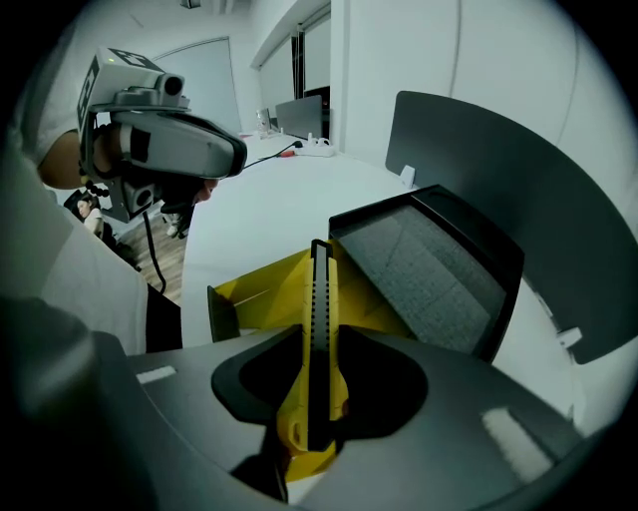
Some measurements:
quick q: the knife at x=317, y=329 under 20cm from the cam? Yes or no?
Yes
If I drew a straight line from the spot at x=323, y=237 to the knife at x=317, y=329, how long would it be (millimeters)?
Approx. 165mm
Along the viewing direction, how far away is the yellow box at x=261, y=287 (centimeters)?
Approx. 18cm
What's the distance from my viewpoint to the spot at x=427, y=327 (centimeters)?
Approx. 10cm
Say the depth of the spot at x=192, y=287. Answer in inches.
Approx. 8in
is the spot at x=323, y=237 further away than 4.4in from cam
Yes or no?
Yes
